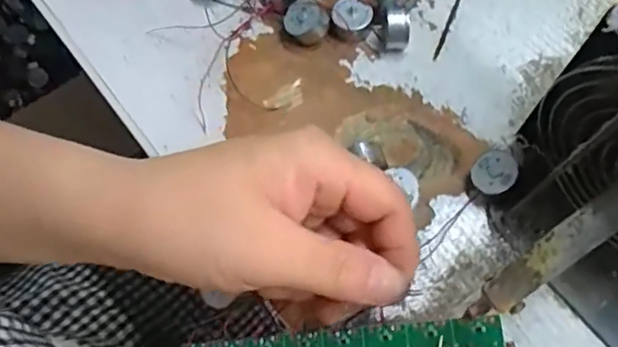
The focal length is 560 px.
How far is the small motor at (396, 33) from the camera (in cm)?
31.8
